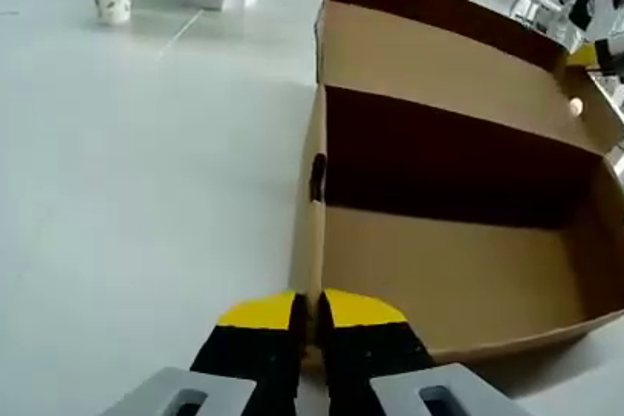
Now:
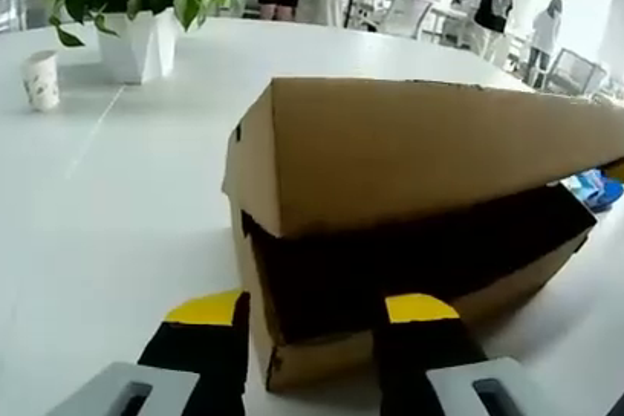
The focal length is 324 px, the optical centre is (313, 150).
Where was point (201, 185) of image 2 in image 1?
[268, 129]
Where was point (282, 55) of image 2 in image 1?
hidden
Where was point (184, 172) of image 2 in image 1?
[252, 110]
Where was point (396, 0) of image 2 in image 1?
out of view
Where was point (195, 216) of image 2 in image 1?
[255, 161]
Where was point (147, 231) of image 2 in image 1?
[199, 169]
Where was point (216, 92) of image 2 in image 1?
[300, 32]
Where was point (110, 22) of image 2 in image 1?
out of view
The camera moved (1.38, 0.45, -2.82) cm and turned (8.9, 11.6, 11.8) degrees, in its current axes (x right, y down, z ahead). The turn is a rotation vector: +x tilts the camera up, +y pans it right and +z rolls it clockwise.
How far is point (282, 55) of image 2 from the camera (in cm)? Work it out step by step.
In image 1: hidden, so can't triangulate
Depth ≈ 70.2 cm
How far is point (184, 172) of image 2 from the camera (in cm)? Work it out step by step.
In image 1: (252, 110)
Lens distortion: too large to triangulate
Depth ≈ 32.5 cm
